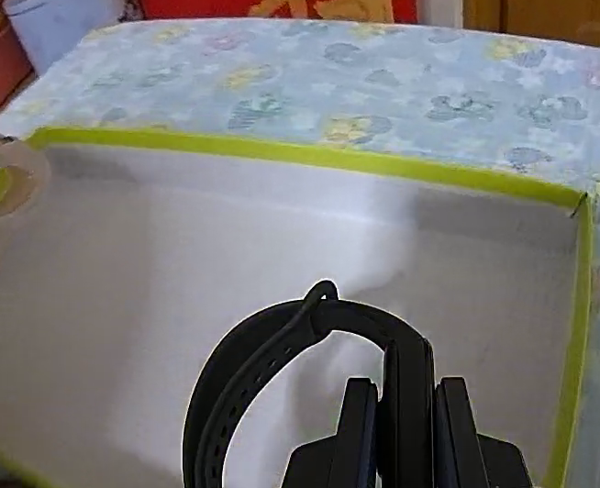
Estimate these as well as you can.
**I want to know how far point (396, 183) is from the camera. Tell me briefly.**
The camera is 8.3in from point (396, 183).

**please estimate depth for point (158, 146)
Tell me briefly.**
I'd estimate 10.1in.

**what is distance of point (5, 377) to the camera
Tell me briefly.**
It's 8.5in away.

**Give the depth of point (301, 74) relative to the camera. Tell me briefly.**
About 12.7in.

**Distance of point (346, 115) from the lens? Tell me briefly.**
That's 11.3in.

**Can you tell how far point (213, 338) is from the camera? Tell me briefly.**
It's roughly 8.2in from the lens.

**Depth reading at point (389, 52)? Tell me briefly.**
12.7in.

